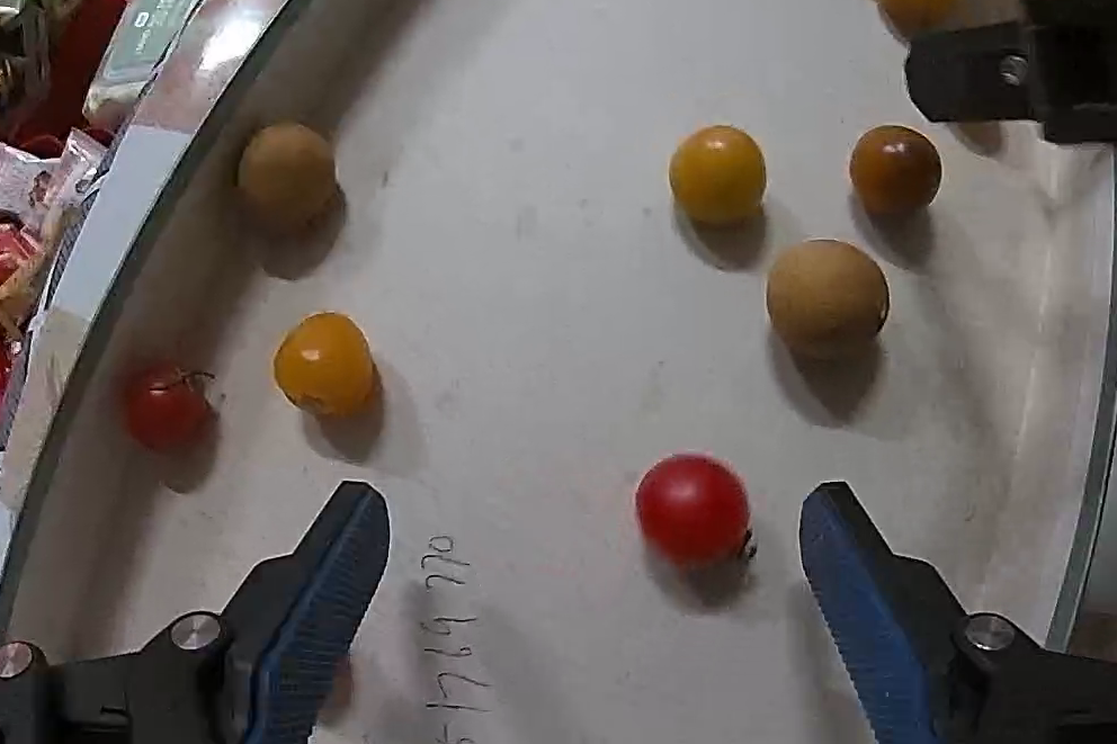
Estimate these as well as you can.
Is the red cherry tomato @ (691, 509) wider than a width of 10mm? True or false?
True
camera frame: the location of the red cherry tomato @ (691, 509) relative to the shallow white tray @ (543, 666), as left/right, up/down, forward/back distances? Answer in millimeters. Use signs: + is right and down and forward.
[29, -37, -6]
